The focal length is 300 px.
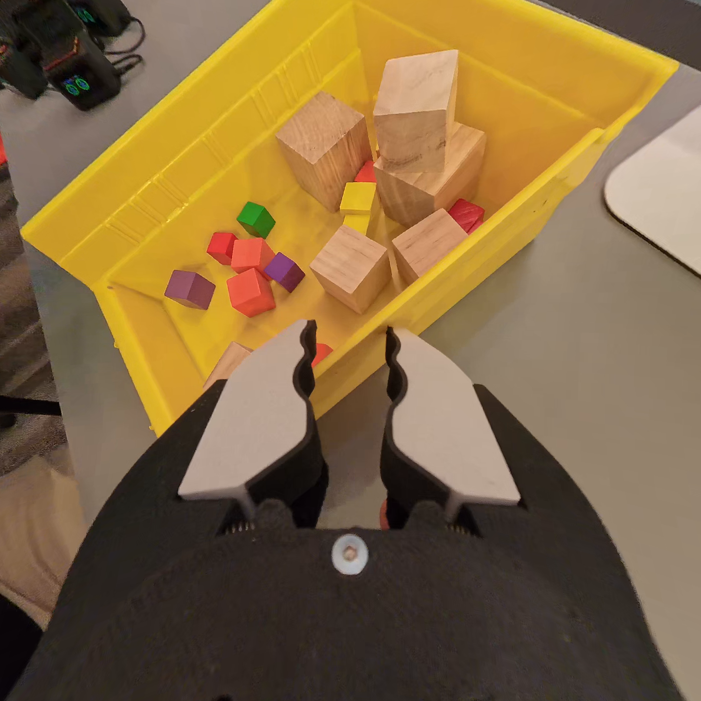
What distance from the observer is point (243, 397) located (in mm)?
85

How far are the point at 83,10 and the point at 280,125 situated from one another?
0.554 metres

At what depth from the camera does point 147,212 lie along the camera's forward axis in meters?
0.217

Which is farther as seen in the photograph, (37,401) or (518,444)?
(37,401)

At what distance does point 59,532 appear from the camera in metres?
0.269

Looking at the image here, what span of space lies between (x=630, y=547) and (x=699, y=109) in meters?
0.282

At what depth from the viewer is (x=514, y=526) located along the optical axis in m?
0.058

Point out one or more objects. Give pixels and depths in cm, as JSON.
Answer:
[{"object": "white board", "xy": [662, 186], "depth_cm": 19.5}, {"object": "yellow box", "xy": [513, 63], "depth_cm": 14.9}]

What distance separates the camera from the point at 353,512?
195 millimetres

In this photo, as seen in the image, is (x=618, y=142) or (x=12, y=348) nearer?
(x=618, y=142)

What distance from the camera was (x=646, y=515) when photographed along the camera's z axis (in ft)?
0.519

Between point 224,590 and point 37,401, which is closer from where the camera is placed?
point 224,590

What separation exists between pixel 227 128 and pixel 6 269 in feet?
7.333

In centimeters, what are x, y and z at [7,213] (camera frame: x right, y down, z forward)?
(-199.1, -79.6, 171.8)

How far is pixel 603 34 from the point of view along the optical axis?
0.120 metres

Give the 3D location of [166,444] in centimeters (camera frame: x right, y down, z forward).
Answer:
(-4.4, 2.3, 7.2)

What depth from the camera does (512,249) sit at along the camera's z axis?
7.16 inches

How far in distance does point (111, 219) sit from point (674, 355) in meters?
0.368
